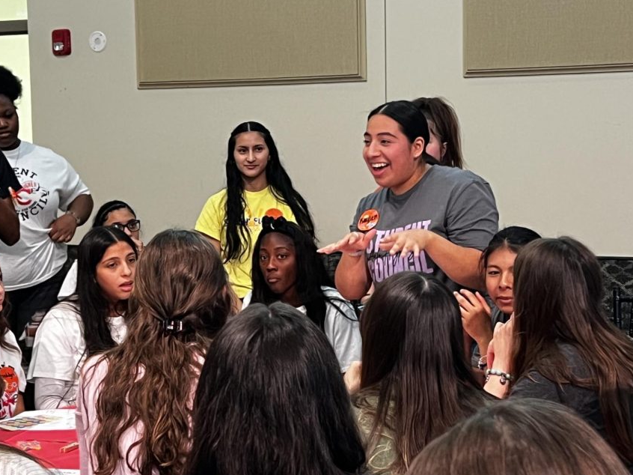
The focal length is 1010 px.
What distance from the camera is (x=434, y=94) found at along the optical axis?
542 cm

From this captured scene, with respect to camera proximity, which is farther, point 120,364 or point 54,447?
point 54,447

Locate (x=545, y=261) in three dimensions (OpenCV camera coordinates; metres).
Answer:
(0.54, 0.06, 2.38)

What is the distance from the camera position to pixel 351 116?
5584 mm

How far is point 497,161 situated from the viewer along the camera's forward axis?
5.32 meters

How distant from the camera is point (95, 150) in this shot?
6.05 m

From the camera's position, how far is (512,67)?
5.28 metres

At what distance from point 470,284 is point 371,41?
2.53 m

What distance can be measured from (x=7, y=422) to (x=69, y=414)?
206 millimetres

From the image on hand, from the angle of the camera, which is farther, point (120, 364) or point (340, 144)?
point (340, 144)

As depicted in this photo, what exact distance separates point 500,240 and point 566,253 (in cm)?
85

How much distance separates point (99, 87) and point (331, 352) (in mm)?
4827

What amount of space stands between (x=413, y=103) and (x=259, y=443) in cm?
269

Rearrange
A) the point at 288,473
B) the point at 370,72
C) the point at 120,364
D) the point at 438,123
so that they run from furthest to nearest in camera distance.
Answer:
the point at 370,72, the point at 438,123, the point at 120,364, the point at 288,473

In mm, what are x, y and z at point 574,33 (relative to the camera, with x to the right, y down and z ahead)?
(1316, -1040, 5170)

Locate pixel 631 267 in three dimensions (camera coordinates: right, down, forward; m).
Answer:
(1.62, 0.15, 5.16)

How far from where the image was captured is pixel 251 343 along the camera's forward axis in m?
1.45

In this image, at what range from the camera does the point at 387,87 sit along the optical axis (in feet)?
18.1

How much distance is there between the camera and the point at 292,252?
154 inches

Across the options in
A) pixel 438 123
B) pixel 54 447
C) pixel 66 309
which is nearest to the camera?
pixel 54 447

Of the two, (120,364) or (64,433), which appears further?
(64,433)

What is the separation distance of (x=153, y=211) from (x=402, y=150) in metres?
2.85

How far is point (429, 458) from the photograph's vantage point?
89cm
